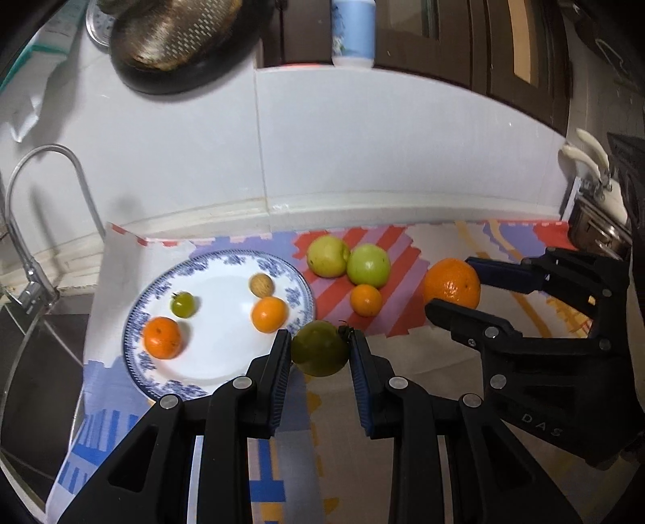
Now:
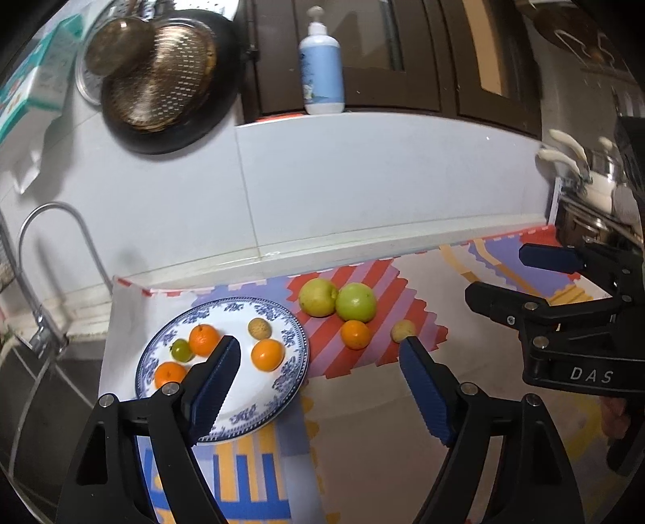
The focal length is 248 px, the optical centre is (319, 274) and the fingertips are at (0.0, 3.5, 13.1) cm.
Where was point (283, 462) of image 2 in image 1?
[279, 437]
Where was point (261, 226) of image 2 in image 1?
[271, 177]
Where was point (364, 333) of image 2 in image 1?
[376, 300]
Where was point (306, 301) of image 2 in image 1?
[315, 259]
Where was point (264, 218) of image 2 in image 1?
[276, 168]
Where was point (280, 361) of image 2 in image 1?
[283, 322]
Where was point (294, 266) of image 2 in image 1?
[304, 222]
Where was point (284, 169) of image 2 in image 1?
[303, 119]
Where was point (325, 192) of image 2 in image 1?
[344, 148]
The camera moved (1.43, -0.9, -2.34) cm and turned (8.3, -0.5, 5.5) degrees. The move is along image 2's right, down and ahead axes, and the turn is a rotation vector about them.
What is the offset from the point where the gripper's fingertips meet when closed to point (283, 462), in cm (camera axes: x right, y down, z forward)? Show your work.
Same point in image 1: (279, 437)
Lens distortion: too large to triangulate
Estimated depth ≈ 16.0 cm
Right of the camera ≈ -3.0 cm
Down from the camera ≈ 15.6 cm
From the fingertips = (right, down, depth) - fingertips = (-3.0, 15.6, 16.0) - (0.0, 3.5, 13.1) = (-3.0, 12.1, 2.9) cm
Is that point where the fingertips would close? no
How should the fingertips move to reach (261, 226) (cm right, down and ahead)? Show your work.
Same point in image 1: (271, 177)
Lens distortion: small
Without the rotation = (271, 177) rotated by (-8.3, 0.5, -5.5) degrees = (268, 221)
Shift in x = 268 - 261 = 7 px, too small to triangulate
Estimated depth ≈ 36.1 cm
Right of the camera ≈ -8.8 cm
Down from the camera ≈ -7.1 cm
From the fingertips = (right, down, depth) - fingertips = (-8.8, -7.1, 36.1) - (0.0, 3.5, 13.1) = (-8.8, -10.6, 23.0) cm
Is that point where the fingertips would close? no
